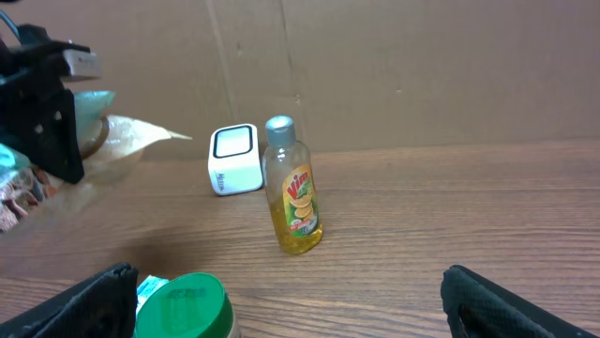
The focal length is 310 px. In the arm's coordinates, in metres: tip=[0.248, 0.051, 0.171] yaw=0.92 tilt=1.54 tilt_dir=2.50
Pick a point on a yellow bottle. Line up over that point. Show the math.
Yellow bottle: at (286, 159)
Where the gripper would land: below the picture
Gap right in the picture ≈ -0.023 m
Gap up in the picture ≈ 0.230 m
Picture right, in the arm's axes = (cos(yaw), sin(yaw)) = (cos(0.92), sin(0.92)) = (0.606, 0.796)
Picture up, in the arm's axes = (-sin(yaw), cos(yaw)) = (-0.796, 0.606)
Move = gap right · picture right + gap up · picture up = -0.023 · (0.606, 0.796) + 0.230 · (-0.796, 0.606) = (-0.197, 0.121) m
Goal = tip + move = (0.248, 0.051) + (-0.197, 0.121) = (0.051, 0.172) m
Distance to move = √((-0.197)² + 0.121²) = 0.231 m
Lined up before the move (within 0.02 m)? 0.231 ≥ 0.02, so no
